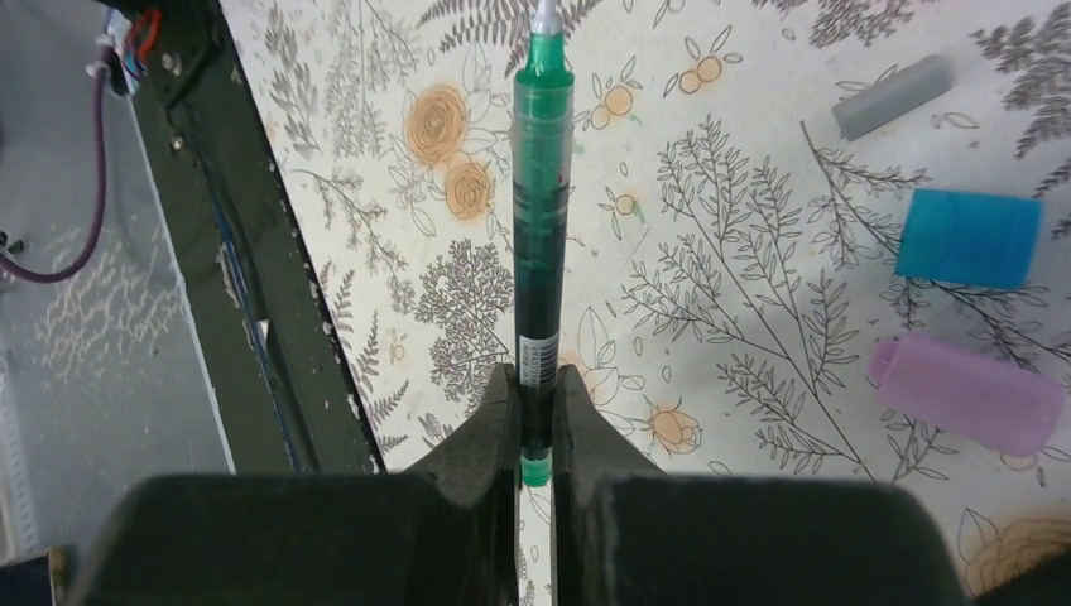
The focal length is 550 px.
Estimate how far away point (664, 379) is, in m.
0.21
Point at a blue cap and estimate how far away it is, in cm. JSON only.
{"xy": [970, 236], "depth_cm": 15.4}
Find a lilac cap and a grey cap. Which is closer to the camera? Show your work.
Lilac cap: pixel (966, 394), depth ≈ 15.0 cm
Grey cap: pixel (891, 97), depth ≈ 17.1 cm
Comparison: 15.0 < 17.1
Answer: lilac cap
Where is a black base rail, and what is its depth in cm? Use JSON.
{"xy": [253, 253], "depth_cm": 35.0}
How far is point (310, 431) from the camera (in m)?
0.32
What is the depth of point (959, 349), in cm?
15.6
